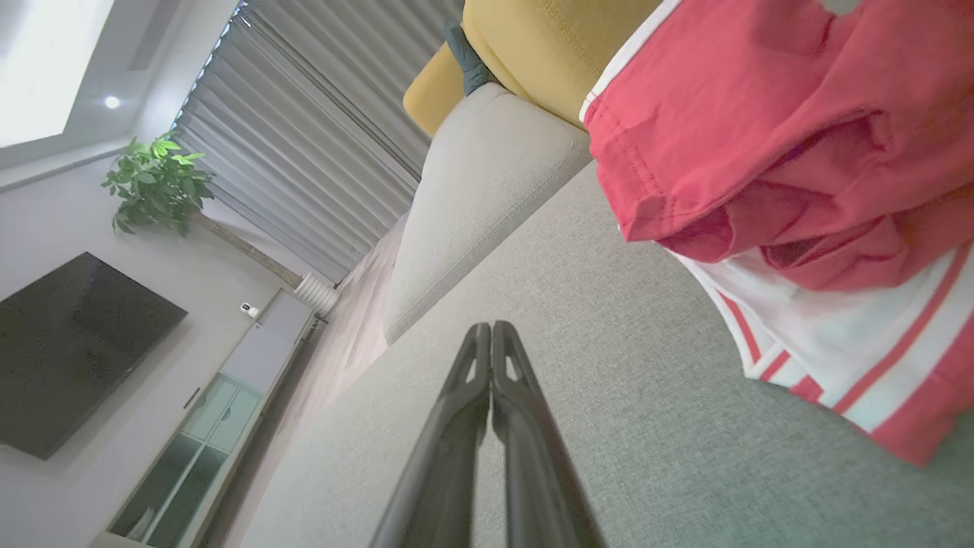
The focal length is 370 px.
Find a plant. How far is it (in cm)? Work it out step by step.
Pixel: (156, 183)
Edges: (125, 232), (183, 153)
Apparent size = sqrt((183 - 125)**2 + (232 - 153)**2) = 98 px
True size ~ 79.6 cm
Distance = focal length * true size / apparent size = 370 * 79.6 / 98 = 300.5 cm
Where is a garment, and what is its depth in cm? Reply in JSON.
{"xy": [800, 175], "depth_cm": 12.6}
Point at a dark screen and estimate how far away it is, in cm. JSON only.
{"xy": [68, 350], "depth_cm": 200.8}
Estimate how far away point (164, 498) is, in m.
1.813
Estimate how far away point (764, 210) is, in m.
0.142
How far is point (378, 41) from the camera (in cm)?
318.2
